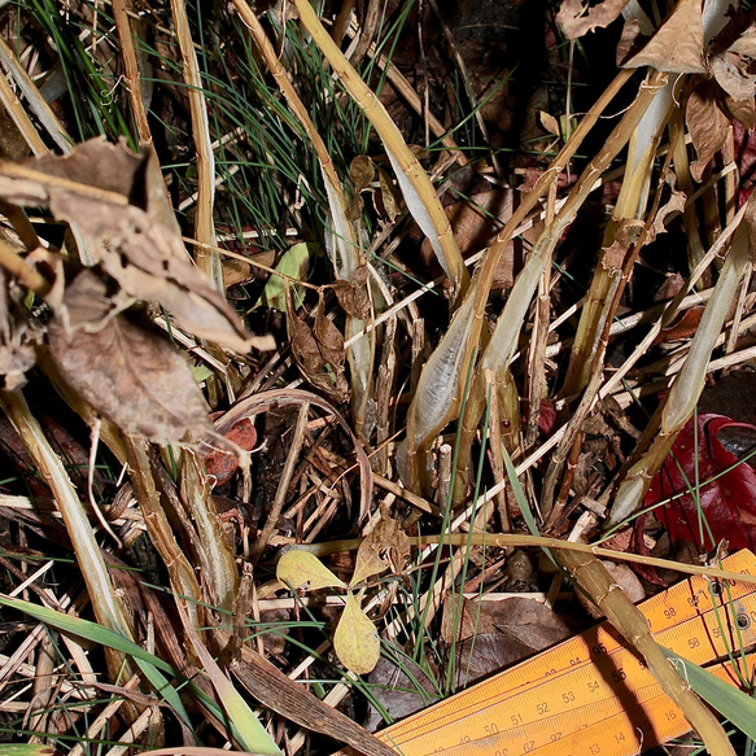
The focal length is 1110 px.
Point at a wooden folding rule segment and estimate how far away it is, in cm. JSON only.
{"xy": [508, 735], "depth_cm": 38.1}
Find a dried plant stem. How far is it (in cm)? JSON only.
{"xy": [195, 110], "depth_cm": 34.4}
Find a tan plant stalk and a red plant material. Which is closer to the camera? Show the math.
Tan plant stalk: at (610, 237), depth ≈ 34.7 cm
Red plant material: at (712, 494), depth ≈ 41.2 cm
Depths: 34.7 < 41.2
Closer: tan plant stalk
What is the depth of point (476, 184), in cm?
48.3
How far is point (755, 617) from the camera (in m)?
0.40
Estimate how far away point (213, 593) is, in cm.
36.6
